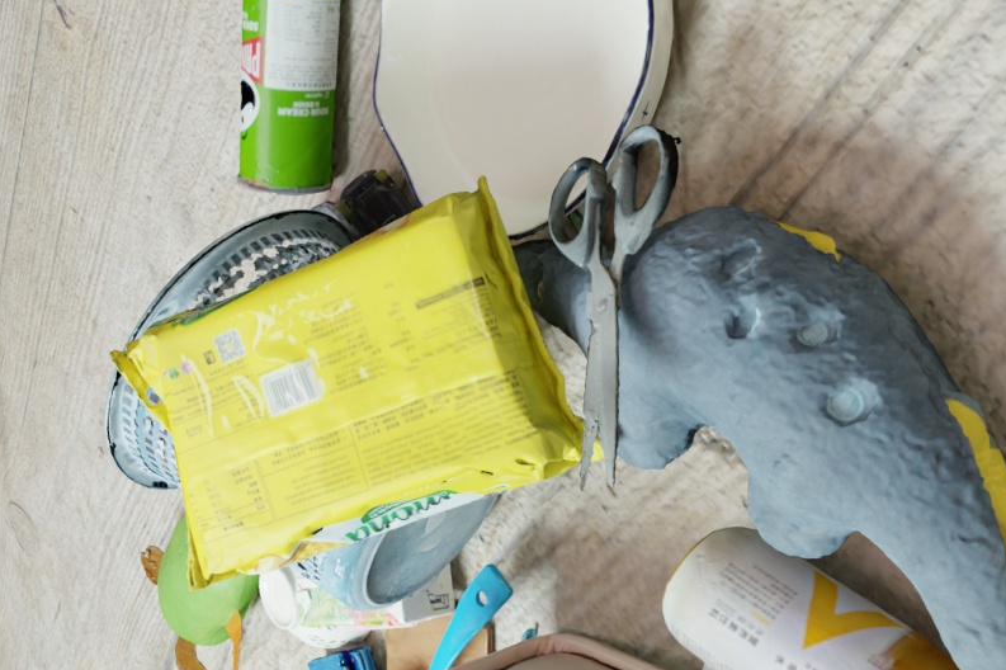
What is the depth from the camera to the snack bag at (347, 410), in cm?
61.9
